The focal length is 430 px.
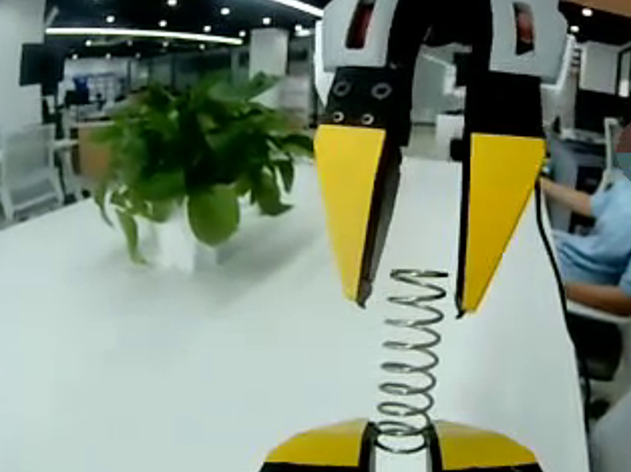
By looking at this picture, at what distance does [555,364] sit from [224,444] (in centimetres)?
36.0

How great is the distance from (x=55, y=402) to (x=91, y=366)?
0.07 meters

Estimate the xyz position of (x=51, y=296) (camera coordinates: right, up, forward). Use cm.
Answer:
(-42.0, -9.0, 57.0)

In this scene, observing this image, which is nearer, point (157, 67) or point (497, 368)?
point (497, 368)

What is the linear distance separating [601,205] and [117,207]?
116.3cm

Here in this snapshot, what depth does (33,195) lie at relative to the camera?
253.5 centimetres

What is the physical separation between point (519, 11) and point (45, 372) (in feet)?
1.73

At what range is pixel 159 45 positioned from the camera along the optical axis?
18.623ft

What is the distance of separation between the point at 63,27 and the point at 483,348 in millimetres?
6458

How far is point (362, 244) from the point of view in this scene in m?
0.13

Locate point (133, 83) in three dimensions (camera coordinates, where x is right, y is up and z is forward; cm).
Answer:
(-283.4, 226.8, 576.4)

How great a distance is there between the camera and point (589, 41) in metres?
4.68

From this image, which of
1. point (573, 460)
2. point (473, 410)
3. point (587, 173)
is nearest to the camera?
point (573, 460)

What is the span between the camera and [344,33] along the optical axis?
13.4 cm

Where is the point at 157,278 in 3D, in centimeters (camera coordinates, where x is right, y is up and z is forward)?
(-25.1, -6.4, 63.9)

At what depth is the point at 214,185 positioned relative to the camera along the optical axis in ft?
1.90

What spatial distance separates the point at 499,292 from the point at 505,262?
0.13m

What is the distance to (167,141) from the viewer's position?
563 millimetres

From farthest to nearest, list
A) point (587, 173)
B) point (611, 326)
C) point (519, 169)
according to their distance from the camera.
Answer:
point (587, 173), point (611, 326), point (519, 169)

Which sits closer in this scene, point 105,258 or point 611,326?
point 105,258

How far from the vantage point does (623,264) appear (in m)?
0.81

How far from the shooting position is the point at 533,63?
115mm

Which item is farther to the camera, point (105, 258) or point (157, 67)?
point (157, 67)
